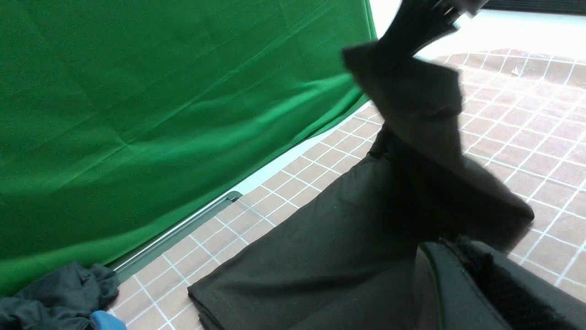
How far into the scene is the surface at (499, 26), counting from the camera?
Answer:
96.3 cm.
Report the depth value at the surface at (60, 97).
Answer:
51.5 cm.
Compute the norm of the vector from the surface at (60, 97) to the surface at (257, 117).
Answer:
30.0 cm.
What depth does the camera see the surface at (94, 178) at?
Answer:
56.9 cm.
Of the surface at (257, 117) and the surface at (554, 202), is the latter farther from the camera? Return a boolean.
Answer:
False
